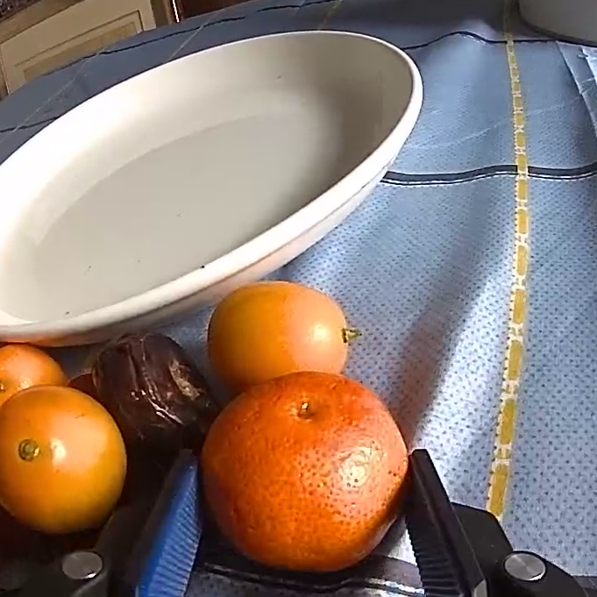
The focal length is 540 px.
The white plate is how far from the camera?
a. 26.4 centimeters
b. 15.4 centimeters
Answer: a
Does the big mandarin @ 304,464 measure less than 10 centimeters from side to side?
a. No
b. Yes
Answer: b
